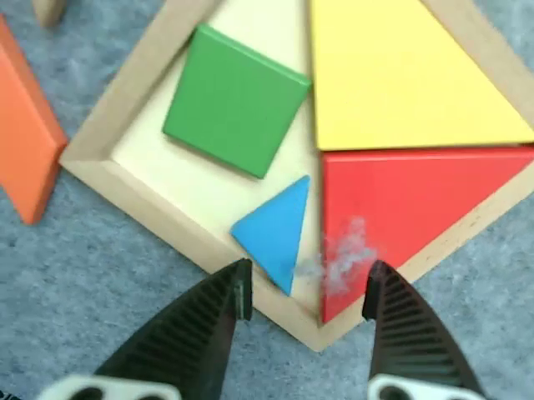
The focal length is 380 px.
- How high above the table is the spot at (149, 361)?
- 6.5 centimeters
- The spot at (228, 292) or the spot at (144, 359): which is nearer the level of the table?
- the spot at (228, 292)
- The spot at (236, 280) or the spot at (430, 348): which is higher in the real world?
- the spot at (430, 348)
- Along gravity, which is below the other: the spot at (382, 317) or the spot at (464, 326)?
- the spot at (464, 326)
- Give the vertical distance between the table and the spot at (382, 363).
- 6.4 centimeters
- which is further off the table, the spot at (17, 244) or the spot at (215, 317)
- the spot at (215, 317)
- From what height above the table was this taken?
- 12.6 centimeters
